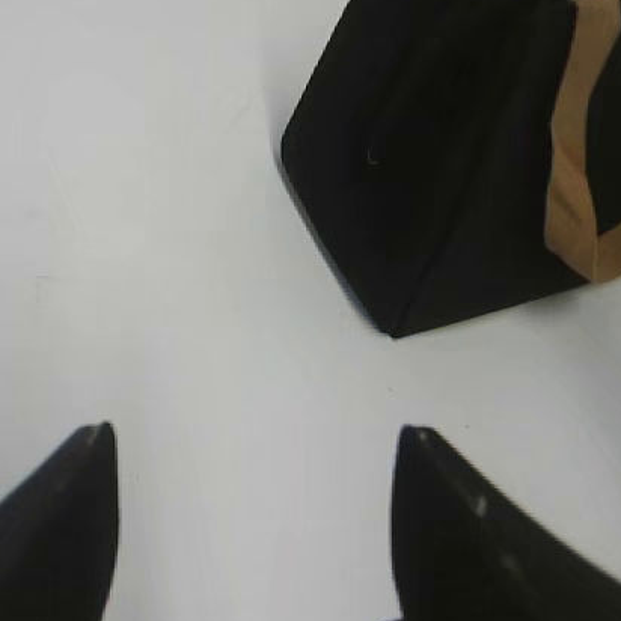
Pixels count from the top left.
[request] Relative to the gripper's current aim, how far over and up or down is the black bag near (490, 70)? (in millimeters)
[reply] right by 99 / up by 46
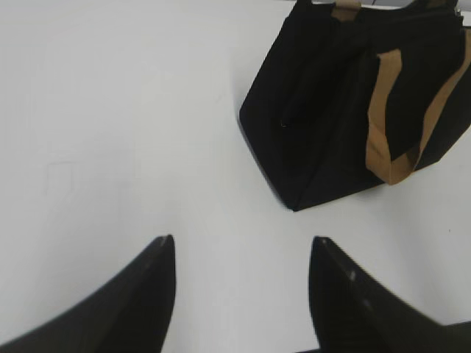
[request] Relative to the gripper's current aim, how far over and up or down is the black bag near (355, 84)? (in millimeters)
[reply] right by 99 / up by 29
